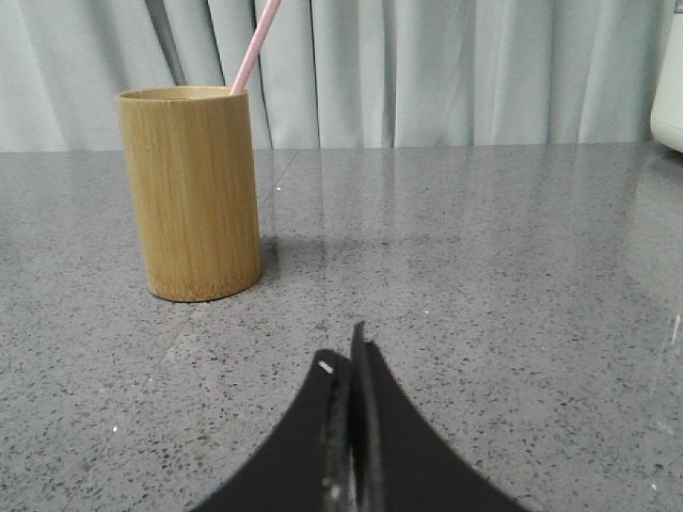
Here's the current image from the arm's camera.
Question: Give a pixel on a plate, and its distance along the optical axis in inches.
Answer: This image doesn't seem to have a plate in it.

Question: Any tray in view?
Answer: No.

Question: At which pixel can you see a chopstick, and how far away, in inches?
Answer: (256, 46), 13.0 in

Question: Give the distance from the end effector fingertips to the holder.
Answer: 9.1 in from the fingertips.

